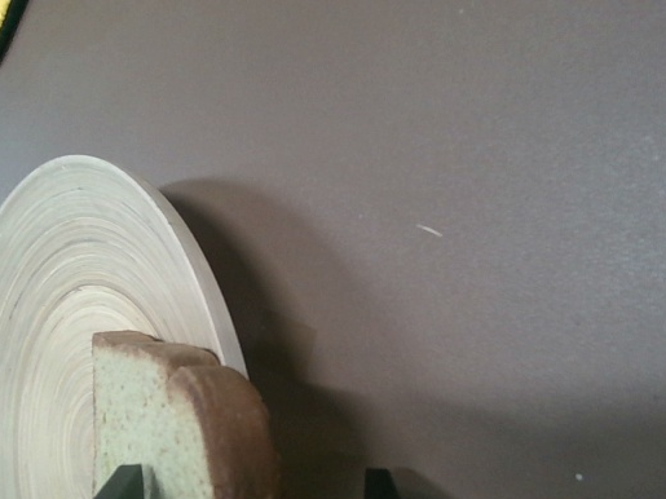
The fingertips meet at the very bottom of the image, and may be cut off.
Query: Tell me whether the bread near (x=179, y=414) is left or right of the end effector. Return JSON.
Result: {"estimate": "left"}
